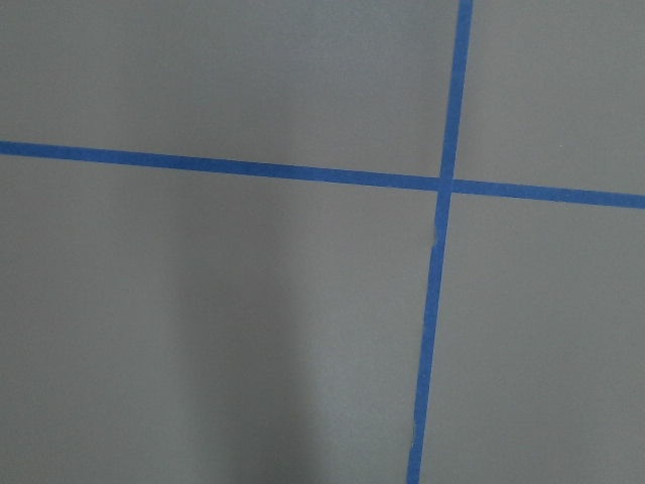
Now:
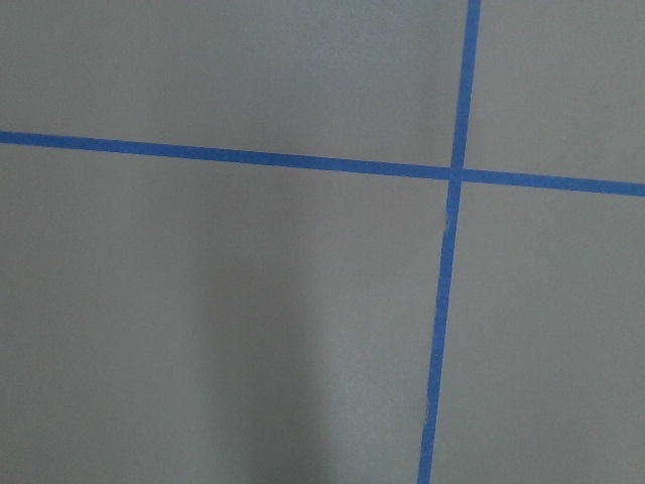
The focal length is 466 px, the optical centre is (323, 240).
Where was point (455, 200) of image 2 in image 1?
[444, 212]
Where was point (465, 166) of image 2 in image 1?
[455, 177]
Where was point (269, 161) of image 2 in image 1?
[245, 171]
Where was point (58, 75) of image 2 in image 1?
[13, 76]
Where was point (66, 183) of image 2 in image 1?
[25, 194]
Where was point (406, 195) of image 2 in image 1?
[393, 207]
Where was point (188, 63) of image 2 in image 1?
[156, 63]
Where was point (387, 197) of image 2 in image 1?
[372, 209]
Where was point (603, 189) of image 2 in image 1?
[600, 200]
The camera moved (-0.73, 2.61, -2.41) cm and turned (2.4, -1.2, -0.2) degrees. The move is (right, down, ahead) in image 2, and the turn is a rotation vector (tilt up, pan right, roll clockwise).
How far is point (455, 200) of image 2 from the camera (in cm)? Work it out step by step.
In image 1: (444, 212)
Lens distortion: small
With the camera's turn undone = (444, 212) rotated by (-2.4, 1.2, 0.2) degrees = (454, 232)
Shift in y = 232 − 200 = 32 px
Pixels from centre = 232 − 240 = -8 px
Depth = (focal length × move down − pixels from centre × move ahead) ÷ shift = (466 × 2.61 − (-8) × (-2.41)) ÷ 32 = (1216.26 − 19.28) ÷ 32 = 1196.98 ÷ 32 = 37.4 cm
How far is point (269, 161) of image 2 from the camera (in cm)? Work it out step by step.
In image 1: (245, 171)
Lens distortion: small
With the camera's turn undone = (245, 171) rotated by (-2.4, 1.2, 0.2) degrees = (256, 191)
Shift in y = 191 − 161 = 30 px
Pixels from centre = 191 − 240 = -49 px
Depth = (focal length × move down − pixels from centre × move ahead) ÷ shift = (466 × 2.61 − (-49) × (-2.41)) ÷ 30 = (1216.26 − 118.09) ÷ 30 = 1098.17 ÷ 30 = 36.6 cm
